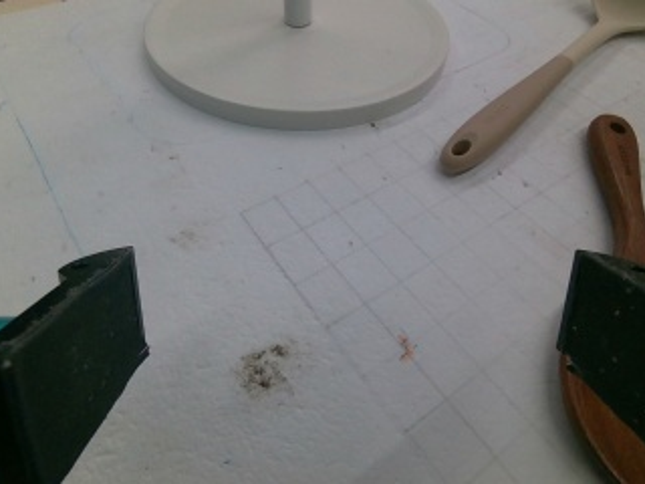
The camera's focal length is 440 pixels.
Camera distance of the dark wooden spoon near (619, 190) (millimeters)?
218 mm
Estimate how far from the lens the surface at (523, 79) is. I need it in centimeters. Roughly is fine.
30 cm
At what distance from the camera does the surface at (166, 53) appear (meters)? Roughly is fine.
0.27 m
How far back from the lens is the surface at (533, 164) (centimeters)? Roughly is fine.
25 cm
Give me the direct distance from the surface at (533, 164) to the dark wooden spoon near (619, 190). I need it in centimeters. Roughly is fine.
4 cm
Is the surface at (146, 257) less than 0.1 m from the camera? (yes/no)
No
